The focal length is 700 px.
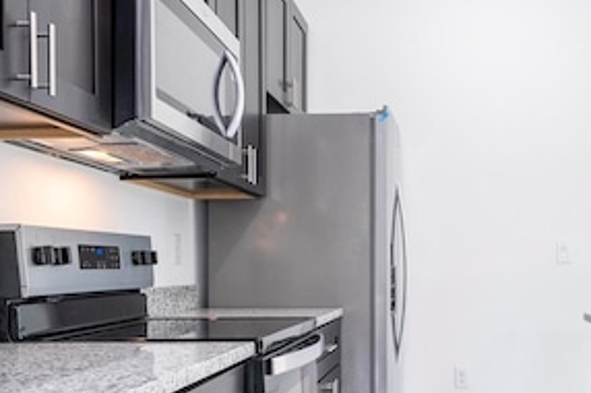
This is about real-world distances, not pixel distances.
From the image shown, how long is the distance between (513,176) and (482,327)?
79 cm

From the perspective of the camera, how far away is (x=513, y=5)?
3568 millimetres

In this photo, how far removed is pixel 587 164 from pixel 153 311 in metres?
2.25

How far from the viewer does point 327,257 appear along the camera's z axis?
9.31 ft

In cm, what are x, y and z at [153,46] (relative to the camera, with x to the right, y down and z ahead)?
(-30, -32, 164)

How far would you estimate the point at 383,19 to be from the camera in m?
3.68

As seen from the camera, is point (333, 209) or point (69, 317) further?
point (333, 209)

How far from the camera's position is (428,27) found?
3638mm

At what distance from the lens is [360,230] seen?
281 cm

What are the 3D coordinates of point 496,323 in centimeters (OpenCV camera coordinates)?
(103, 65, 343)

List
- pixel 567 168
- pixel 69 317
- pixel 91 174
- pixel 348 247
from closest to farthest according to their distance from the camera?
pixel 69 317, pixel 91 174, pixel 348 247, pixel 567 168

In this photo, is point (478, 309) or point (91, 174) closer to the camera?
point (91, 174)

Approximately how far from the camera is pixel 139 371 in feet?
3.89

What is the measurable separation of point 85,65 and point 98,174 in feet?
2.74

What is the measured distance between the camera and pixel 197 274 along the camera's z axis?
9.83 feet

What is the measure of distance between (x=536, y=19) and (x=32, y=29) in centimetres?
285

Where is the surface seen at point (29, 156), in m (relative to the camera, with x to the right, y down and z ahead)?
(-0.68, -0.10, 2.00)

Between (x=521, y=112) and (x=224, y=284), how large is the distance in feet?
5.73

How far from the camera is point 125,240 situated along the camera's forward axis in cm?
232

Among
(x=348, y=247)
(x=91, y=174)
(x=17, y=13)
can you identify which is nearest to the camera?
(x=17, y=13)

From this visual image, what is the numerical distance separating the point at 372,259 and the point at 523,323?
112 centimetres

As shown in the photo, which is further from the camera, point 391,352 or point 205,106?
point 391,352

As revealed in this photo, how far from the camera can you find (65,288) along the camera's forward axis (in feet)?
6.28
